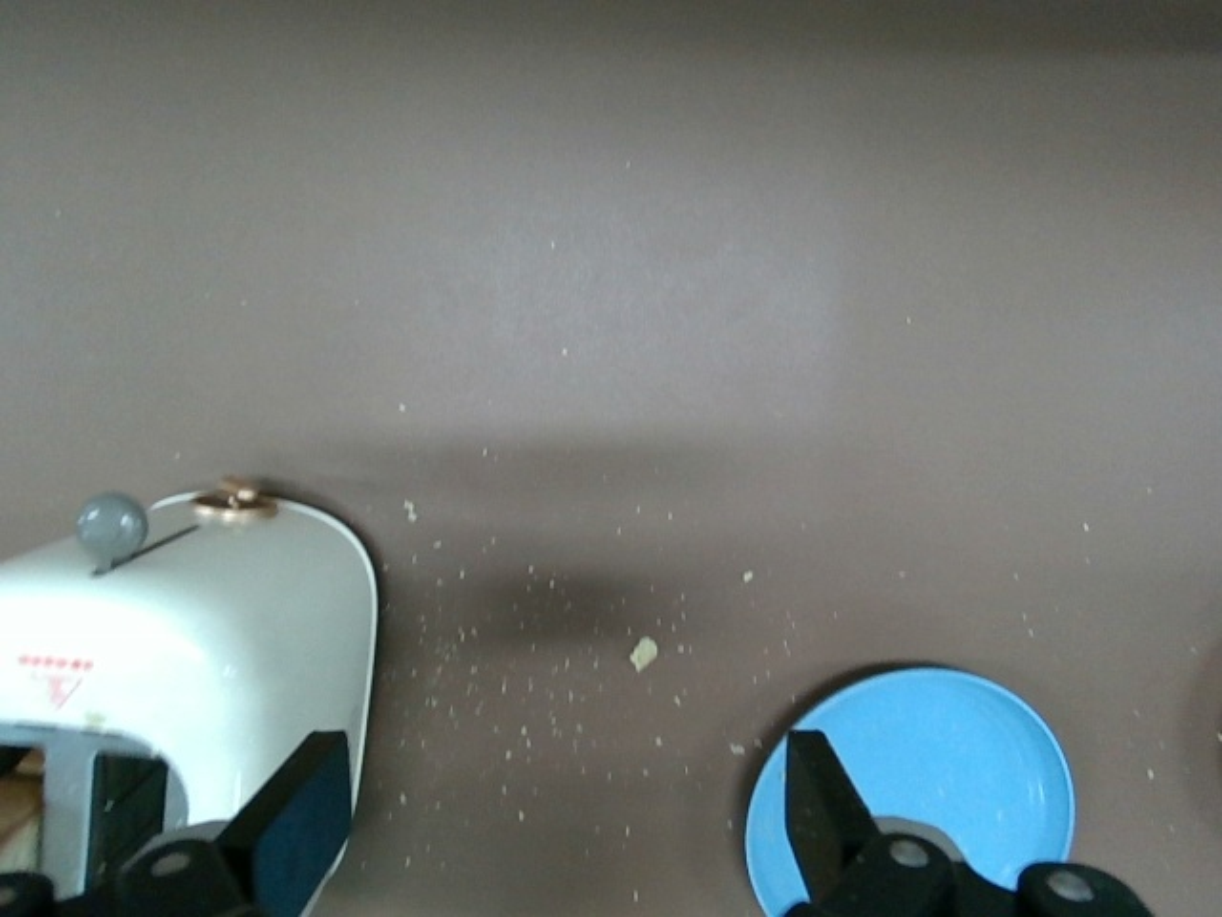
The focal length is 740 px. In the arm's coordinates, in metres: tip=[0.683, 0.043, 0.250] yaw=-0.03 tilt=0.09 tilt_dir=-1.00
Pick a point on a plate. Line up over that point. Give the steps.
Plate: at (944, 749)
Going straight down, the gripper lands at: (577, 505)
Gap right in the picture ≈ 0.218 m
Gap up in the picture ≈ -0.156 m
Picture right, in the arm's axes = (cos(yaw), sin(yaw)) = (cos(-0.03), sin(-0.03)) = (1.000, -0.030)
Picture up, in the arm's axes = (-sin(yaw), cos(yaw)) = (0.030, 1.000)
Move = gap right × picture right + gap up × picture up = 0.218 × (1.000, -0.030) + (-0.156) × (0.030, 1.000) = (0.213, -0.163) m
Goal = tip + move = (0.683, 0.043) + (0.213, -0.163) = (0.896, -0.120) m
Distance to move = √(0.213² + (-0.163)²) = 0.268 m
Lined up before the move (within 0.02 m)? 0.268 ≥ 0.02, so no
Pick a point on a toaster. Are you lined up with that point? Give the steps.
Toaster: at (193, 635)
Going straight down, the gripper lands at: (577, 505)
Gap right in the picture ≈ -0.134 m
Gap up in the picture ≈ -0.010 m
Picture right, in the arm's axes = (cos(yaw), sin(yaw)) = (cos(-0.03), sin(-0.03)) = (1.000, -0.030)
Picture up, in the arm's axes = (-sin(yaw), cos(yaw)) = (0.030, 1.000)
Move = gap right × picture right + gap up × picture up = -0.134 × (1.000, -0.030) + (-0.010) × (0.030, 1.000) = (-0.134, -0.006) m
Goal = tip + move = (0.683, 0.043) + (-0.134, -0.006) = (0.549, 0.037) m
Distance to move = √((-0.134)² + (-0.006)²) = 0.134 m
Lined up (within 0.02 m)? 0.134 ≥ 0.02, so no
